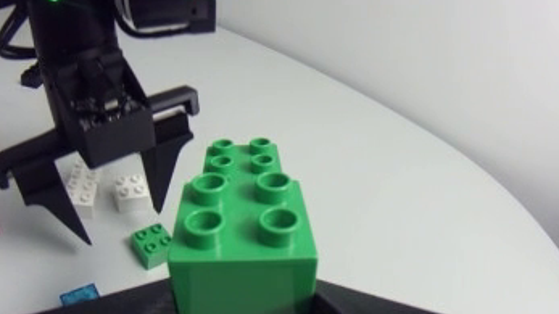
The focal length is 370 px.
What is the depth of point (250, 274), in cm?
7.5
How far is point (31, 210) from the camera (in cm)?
31.9
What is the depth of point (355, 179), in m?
0.497
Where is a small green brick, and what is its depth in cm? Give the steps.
Position in the image: (152, 239)
Opposite edges: (144, 229), (162, 263)
Apparent span = sqrt((162 - 144)**2 + (263 - 229)**2) = 38 px
Physical span ~ 3.4 cm
Distance from the camera = focal length * physical span / apparent span = 370 * 3.4 / 38 = 33.1 cm
